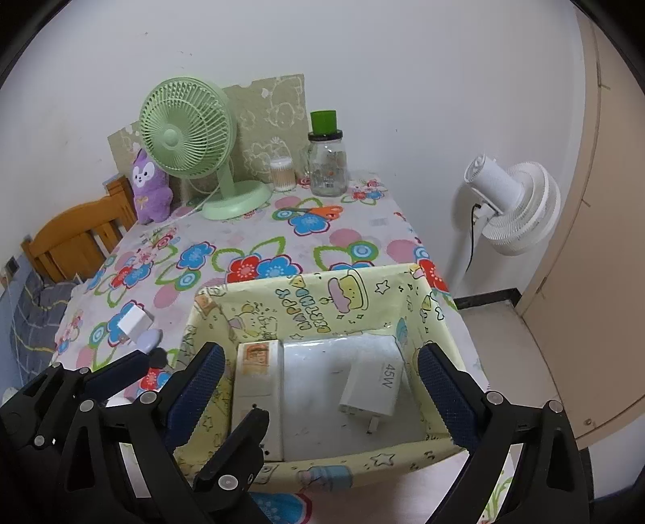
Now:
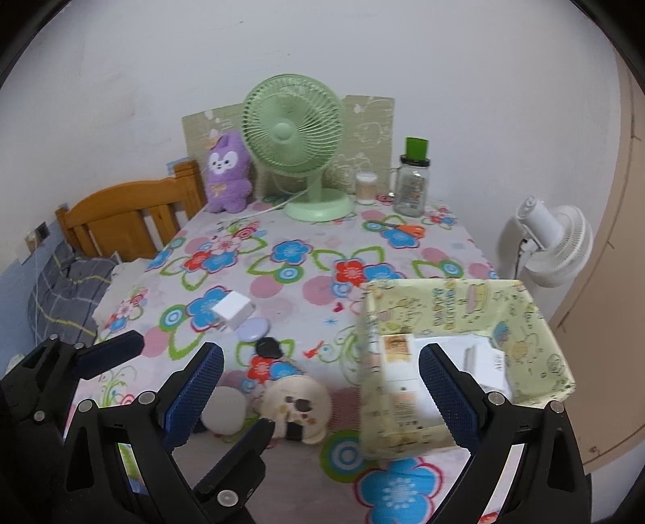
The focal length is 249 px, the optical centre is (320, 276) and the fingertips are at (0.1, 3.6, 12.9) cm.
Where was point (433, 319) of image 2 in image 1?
[295, 323]
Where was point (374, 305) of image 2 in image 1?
[193, 318]
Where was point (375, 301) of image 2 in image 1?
[200, 312]
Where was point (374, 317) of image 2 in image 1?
[189, 331]
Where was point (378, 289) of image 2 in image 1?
[210, 297]
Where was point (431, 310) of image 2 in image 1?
[286, 313]
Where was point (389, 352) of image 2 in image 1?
[246, 363]
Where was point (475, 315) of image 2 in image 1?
[355, 313]
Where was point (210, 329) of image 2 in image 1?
[119, 344]
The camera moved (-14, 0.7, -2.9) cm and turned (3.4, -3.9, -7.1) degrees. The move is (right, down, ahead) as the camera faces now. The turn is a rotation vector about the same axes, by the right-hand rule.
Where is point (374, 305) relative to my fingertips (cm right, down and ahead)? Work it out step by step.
Same point in image 1: (193, 318)
Lens distortion: too large to triangulate
Estimated depth ≈ 21.2 cm
Right of the camera ≈ 4.7 cm
Down from the camera ≈ 2.6 cm
From the fingertips = (right, down, depth) - fingertips = (4.7, 2.6, 21.2) - (0.1, 3.6, 12.9) = (4.6, -1.0, 8.3) cm
Would closing now pinch that exact spot? no
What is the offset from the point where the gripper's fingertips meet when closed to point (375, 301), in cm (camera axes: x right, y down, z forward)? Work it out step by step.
Same point in image 1: (200, 312)
Lens distortion: small
Corrected for the turn = (200, 312) rotated by (-3.4, 3.9, 7.1) degrees = (215, 312)
Disparity in x = 215 - 375 = -160 px
Pixels from centre = 215 - 320 = -105 px
Depth = (focal length × move right - pixels from centre × move ahead) / disparity = (249 × (-14) - (-105) × (-2.9)) / (-160) = (-3486 - 304.5) / (-160) = -3790.5 / (-160) = 23.7 cm
Right of the camera ≈ 5.4 cm
Down from the camera ≈ 2.5 cm
From the fingertips = (right, down, depth) - fingertips = (5.4, 2.5, 23.7) - (0.1, 3.6, 12.9) = (5.3, -1.1, 10.8) cm
Would closing now pinch that exact spot? no
